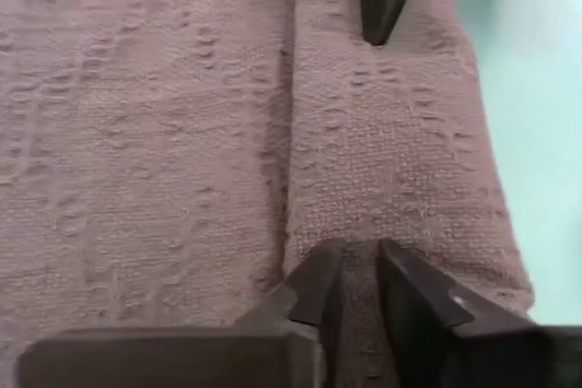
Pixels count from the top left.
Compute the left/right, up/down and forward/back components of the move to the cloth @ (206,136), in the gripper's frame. 2.2 in to the left; 1.2 in up; 1.4 in forward
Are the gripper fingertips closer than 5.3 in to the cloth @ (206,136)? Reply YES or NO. YES
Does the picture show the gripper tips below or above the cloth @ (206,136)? below
